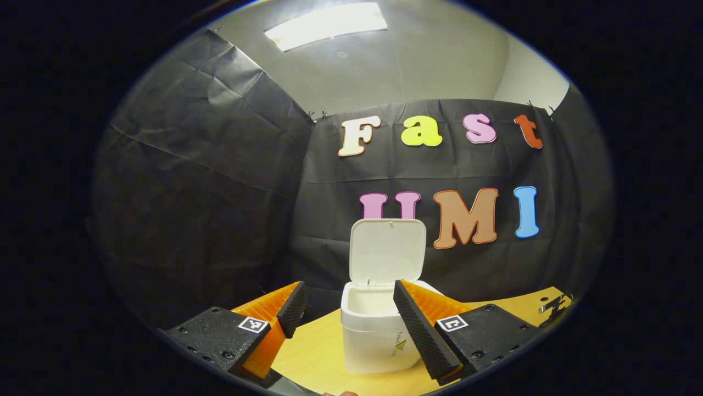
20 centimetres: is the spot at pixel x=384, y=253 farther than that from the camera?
Yes
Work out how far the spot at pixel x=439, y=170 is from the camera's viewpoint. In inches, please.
29.3 inches
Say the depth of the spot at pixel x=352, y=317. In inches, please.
9.0 inches
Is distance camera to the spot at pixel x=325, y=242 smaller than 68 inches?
Yes
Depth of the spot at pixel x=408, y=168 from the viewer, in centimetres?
80.8 centimetres
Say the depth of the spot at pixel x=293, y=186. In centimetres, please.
94.8 centimetres
